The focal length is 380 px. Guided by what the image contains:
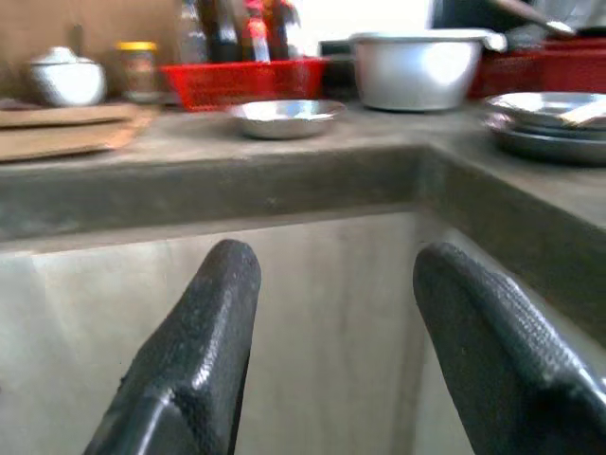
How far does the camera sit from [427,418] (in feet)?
2.095

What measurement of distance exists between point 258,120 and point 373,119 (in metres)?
0.224

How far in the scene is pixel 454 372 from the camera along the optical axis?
0.263 ft

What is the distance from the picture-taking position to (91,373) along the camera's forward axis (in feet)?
1.763

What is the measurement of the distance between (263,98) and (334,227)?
0.387 meters

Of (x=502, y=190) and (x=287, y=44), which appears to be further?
(x=287, y=44)

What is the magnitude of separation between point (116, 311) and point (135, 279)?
0.188 feet

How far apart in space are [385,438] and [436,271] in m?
0.770

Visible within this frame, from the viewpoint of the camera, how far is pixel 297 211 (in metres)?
0.482

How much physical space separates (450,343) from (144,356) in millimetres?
62

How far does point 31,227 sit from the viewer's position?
42.9cm

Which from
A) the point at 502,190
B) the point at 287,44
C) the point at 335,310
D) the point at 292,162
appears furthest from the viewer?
the point at 287,44

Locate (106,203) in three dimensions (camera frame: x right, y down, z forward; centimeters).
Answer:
(-22.1, -2.0, 43.2)

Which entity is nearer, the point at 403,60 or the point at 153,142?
the point at 153,142

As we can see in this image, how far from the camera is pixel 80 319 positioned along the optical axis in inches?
19.45

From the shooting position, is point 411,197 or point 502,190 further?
point 411,197

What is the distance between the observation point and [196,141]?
516 millimetres

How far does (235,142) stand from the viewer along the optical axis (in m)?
0.504

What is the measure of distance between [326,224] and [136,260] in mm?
239

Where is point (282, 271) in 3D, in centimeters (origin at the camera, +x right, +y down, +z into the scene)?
(-2.7, 6.8, 51.7)

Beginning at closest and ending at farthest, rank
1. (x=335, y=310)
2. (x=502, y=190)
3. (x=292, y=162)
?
(x=502, y=190)
(x=292, y=162)
(x=335, y=310)

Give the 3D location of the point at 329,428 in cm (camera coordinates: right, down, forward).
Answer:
(4.9, 37.4, 68.9)

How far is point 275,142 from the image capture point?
0.496 metres
